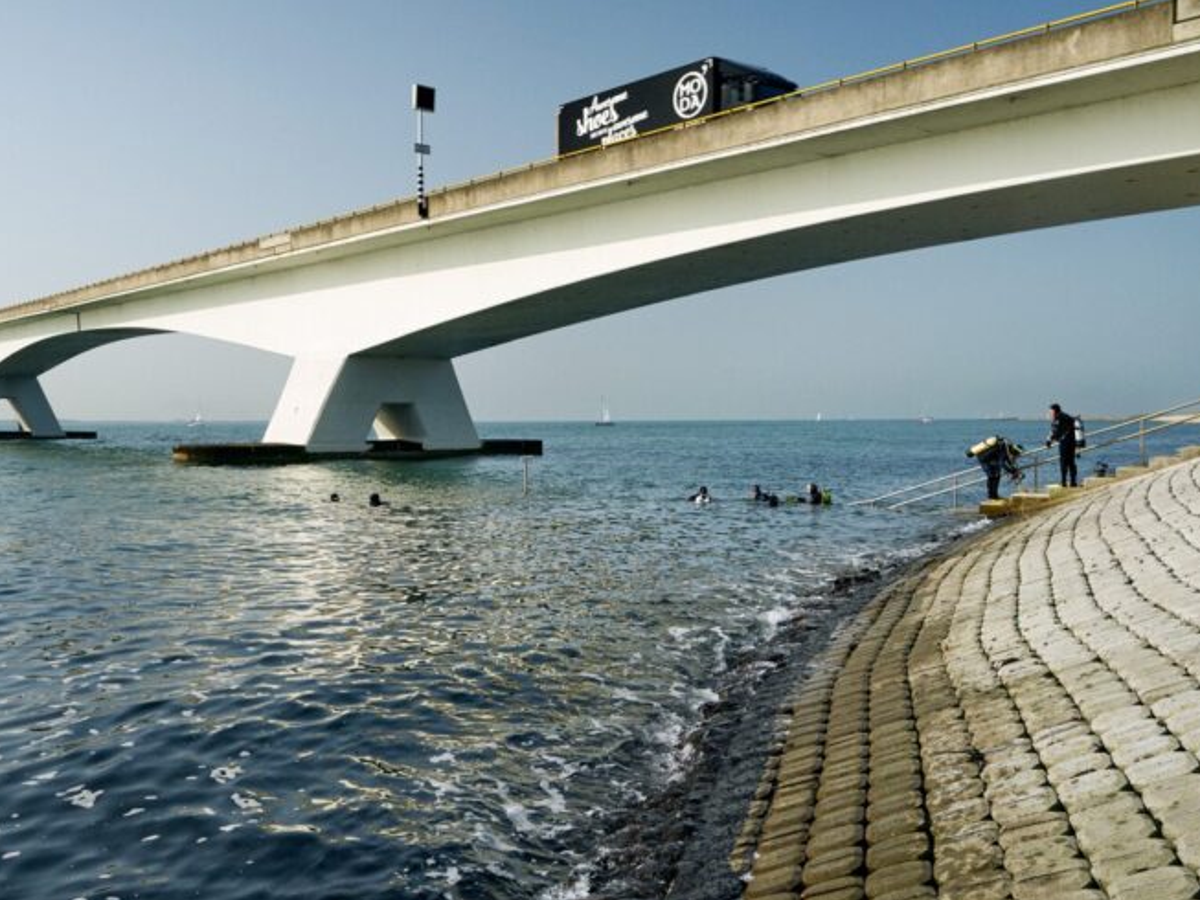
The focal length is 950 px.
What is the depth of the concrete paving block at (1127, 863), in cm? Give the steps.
Edge pixels: (1091, 872), (1165, 846)
Real size: about 35.6 cm
Apparent size = sqrt((1165 - 1091)^2 + (872 - 846)^2) = 78 px
Depth = focal length * real size / apparent size = 950 * 35.6 / 78 = 433.6 cm
